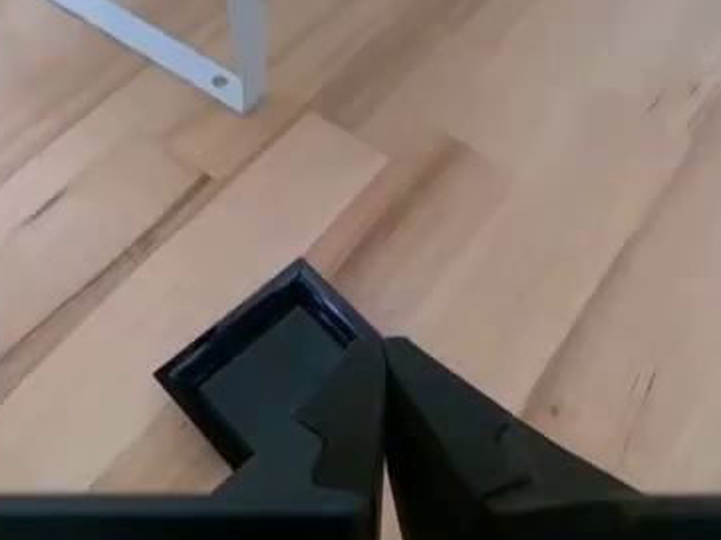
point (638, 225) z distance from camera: 25.8 cm
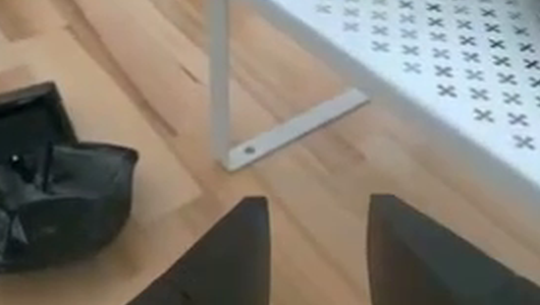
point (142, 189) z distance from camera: 36.8 cm
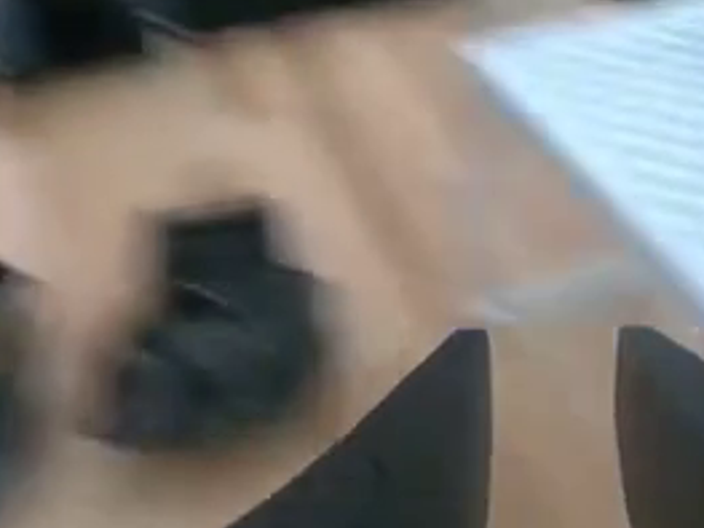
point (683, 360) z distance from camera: 9.1 cm
